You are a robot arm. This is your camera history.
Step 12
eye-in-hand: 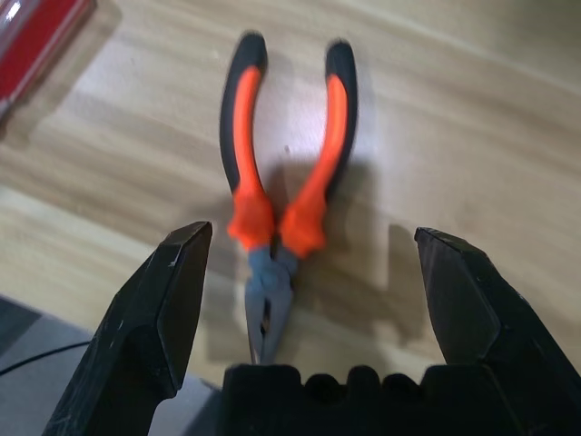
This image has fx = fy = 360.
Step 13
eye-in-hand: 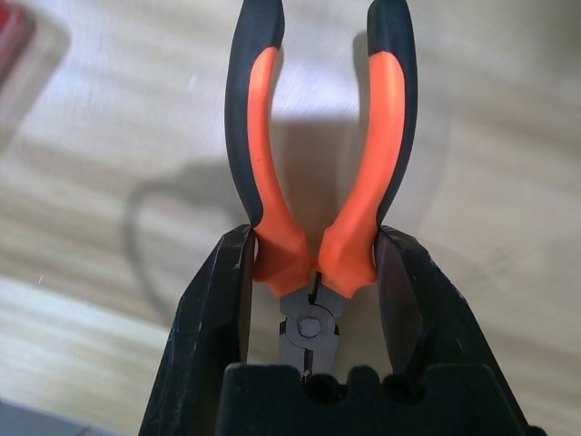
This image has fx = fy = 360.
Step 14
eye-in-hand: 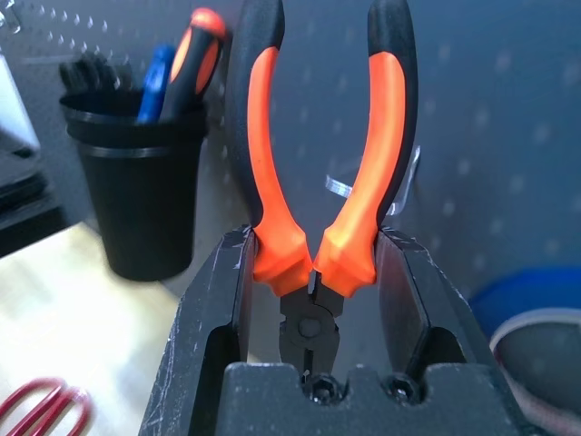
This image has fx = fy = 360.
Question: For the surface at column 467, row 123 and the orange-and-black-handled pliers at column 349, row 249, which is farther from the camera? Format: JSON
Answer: {"value": "surface at column 467, row 123"}

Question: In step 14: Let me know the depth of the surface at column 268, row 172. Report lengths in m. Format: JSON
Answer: {"value_m": 0.11}

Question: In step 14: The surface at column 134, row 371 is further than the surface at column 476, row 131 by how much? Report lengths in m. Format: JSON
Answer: {"value_m": 0.24}

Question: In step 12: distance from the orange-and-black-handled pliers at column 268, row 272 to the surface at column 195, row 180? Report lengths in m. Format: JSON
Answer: {"value_m": 0.06}

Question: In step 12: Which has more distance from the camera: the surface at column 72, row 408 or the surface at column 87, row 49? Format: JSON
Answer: {"value": "surface at column 87, row 49"}

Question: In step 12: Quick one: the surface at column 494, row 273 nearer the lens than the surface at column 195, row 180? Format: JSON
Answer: {"value": true}

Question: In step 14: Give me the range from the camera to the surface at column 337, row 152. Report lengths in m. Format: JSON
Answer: {"value_m": 0.23}

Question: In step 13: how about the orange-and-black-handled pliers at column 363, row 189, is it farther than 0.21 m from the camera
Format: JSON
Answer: {"value": false}

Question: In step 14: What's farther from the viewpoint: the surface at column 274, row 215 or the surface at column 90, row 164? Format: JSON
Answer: {"value": "surface at column 90, row 164"}

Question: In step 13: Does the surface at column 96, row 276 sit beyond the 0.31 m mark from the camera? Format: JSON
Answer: {"value": false}

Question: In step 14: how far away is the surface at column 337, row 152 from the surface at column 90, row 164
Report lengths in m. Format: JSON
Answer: {"value_m": 0.15}

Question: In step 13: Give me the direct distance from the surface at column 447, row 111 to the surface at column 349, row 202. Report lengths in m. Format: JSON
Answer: {"value_m": 0.06}

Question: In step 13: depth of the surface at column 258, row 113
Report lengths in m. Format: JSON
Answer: {"value_m": 0.10}

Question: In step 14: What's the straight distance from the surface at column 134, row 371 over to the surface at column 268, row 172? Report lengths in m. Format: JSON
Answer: {"value_m": 0.40}

